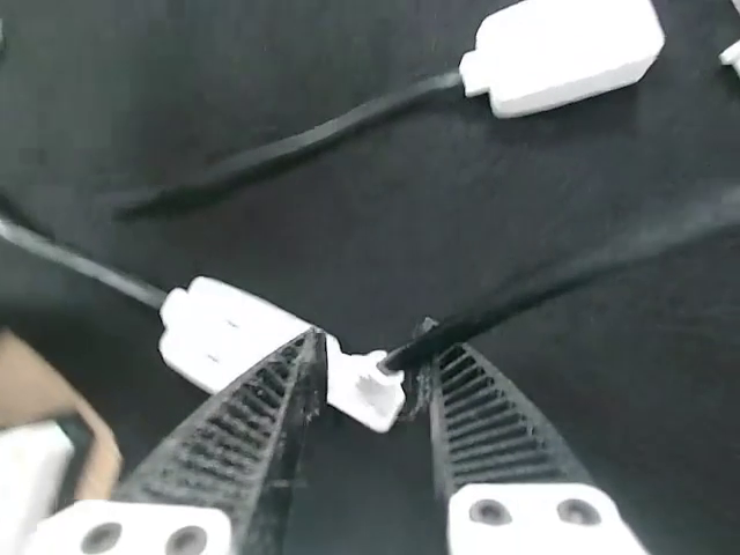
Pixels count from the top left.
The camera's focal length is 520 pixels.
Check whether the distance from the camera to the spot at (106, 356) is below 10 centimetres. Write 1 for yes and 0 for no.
0
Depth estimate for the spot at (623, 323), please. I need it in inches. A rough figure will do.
Approximately 6 inches.
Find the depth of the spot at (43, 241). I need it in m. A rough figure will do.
Approximately 0.19 metres.
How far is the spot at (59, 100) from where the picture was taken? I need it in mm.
Approximately 201 millimetres.
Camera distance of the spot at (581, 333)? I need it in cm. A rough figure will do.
Approximately 16 centimetres.
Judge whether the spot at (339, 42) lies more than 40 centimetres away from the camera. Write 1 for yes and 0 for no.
0
